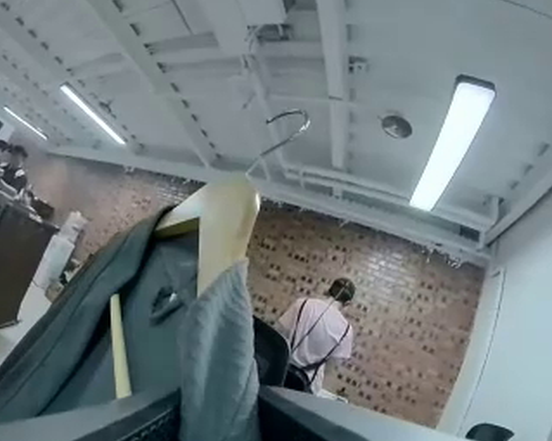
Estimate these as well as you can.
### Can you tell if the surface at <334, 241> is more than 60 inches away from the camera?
Yes.

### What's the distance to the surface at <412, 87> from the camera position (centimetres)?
Approx. 168.2 centimetres.

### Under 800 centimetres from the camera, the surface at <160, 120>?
Yes.

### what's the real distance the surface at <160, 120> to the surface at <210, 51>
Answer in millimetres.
Approx. 1664 millimetres.

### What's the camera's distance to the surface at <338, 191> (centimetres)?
Approx. 290.2 centimetres.

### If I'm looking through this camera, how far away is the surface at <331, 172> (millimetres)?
Approx. 2516 millimetres.

